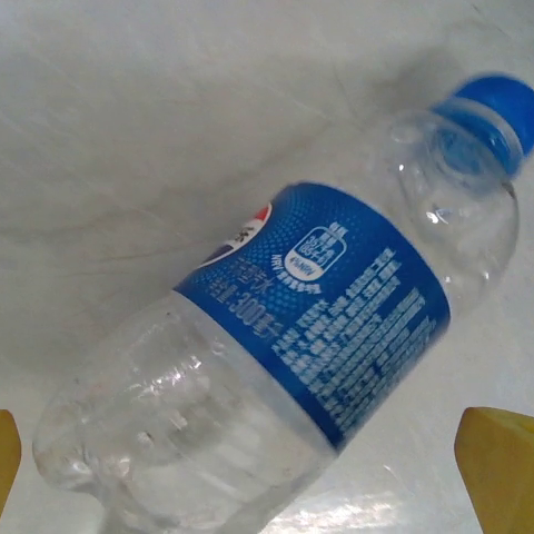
Query: Is this statement true or false: the blue-capped bottle at (220,399) is not to the left of the label at (319,288)?
Result: False.
Query: Turn the picture a quarter turn clockwise: would the label at (319,288) be above or below the blue-capped bottle at (220,399)?
Result: Below.
Query: Which is nearer to bumping into the top border of the picture: the blue-capped bottle at (220,399) or the label at (319,288)?
Result: The label.
